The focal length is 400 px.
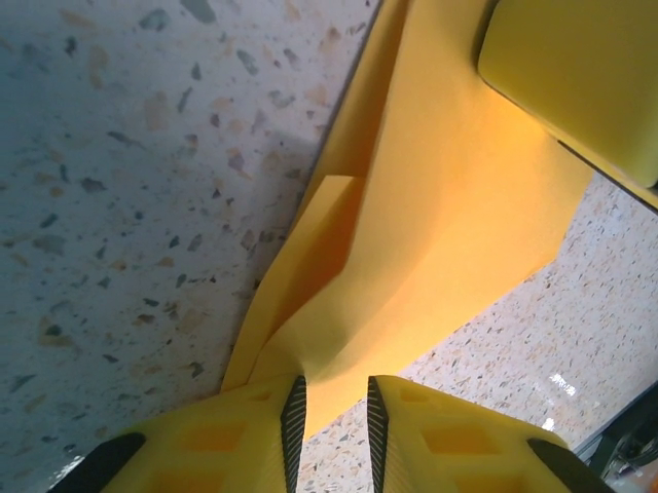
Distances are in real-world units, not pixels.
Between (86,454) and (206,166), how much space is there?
57mm

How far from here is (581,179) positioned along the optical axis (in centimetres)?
12.2

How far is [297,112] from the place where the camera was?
66mm

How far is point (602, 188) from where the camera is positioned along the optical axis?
0.133 meters

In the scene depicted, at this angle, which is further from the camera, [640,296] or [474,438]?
[640,296]

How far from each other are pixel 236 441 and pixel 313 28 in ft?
0.217

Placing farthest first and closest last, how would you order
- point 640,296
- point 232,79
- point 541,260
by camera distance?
point 640,296, point 541,260, point 232,79

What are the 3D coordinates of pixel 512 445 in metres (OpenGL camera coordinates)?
(0.028, -0.030, -0.061)

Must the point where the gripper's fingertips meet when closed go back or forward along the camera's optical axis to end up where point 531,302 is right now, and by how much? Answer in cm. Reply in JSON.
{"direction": "forward", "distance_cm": 4.7}

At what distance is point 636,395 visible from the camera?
0.985 ft

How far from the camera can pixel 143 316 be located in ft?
0.218

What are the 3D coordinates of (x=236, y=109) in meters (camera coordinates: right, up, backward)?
(-0.014, 0.021, -0.060)

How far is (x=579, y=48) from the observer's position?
6.2 centimetres

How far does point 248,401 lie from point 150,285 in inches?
1.12

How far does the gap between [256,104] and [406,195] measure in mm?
37

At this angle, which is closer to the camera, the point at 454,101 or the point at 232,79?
the point at 232,79

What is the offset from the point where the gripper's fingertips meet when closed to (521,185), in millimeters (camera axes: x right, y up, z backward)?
(51, 51, -14)

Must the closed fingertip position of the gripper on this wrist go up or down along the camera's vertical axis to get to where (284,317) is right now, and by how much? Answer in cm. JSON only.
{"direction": "up", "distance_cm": 2.0}

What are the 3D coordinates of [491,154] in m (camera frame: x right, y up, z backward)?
(0.039, 0.022, -0.095)

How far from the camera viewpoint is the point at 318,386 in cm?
9.4

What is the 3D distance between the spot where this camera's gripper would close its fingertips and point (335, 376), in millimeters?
4

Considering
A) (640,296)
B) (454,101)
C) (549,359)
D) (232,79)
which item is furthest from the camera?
(640,296)

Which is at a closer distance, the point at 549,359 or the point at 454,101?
the point at 454,101

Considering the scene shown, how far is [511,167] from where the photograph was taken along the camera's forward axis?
4.00 inches

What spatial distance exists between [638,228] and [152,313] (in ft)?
0.614

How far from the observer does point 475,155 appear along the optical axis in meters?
0.092

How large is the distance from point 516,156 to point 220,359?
85mm
